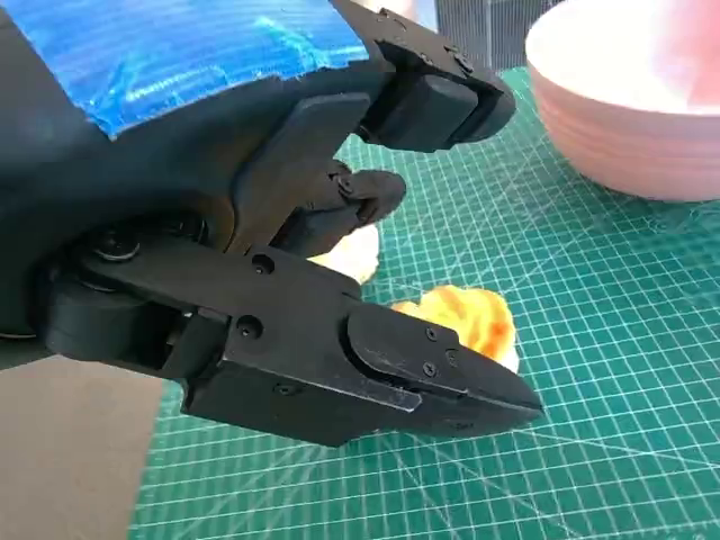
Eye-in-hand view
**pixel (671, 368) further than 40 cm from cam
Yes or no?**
no

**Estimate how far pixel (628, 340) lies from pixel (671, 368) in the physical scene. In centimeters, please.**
Somewhere around 2.3 cm.

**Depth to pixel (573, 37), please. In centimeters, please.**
Approximately 31.5 cm.

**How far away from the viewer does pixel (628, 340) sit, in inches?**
Depth: 9.2 in.

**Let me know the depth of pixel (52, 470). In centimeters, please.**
25.8 cm or so.

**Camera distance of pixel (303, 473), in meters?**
Approximately 0.226 m.

